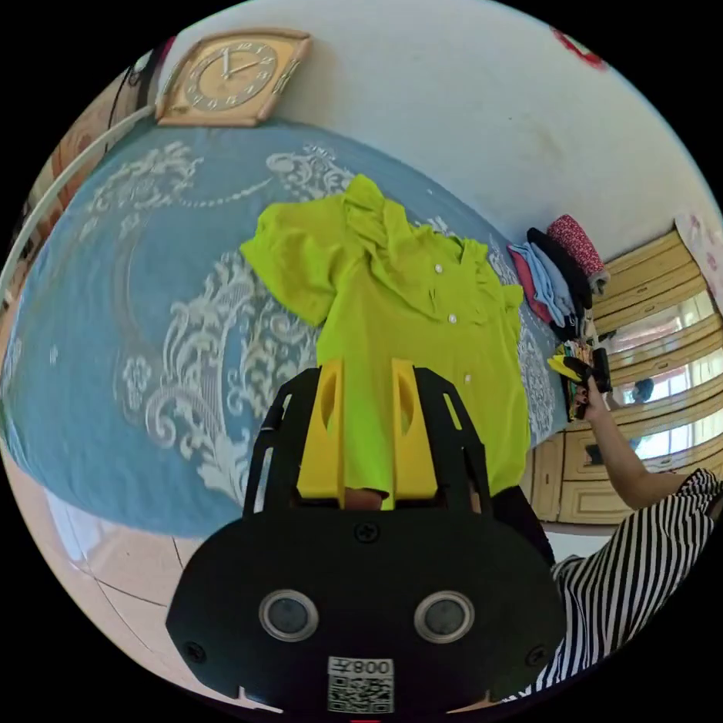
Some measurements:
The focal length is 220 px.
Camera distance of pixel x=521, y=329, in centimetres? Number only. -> 71.1
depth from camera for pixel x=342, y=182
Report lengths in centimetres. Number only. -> 45.4
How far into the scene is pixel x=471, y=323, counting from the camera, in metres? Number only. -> 0.520
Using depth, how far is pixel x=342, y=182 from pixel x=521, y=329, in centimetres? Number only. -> 80.4
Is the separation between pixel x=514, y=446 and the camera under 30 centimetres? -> no
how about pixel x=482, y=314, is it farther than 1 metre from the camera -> no
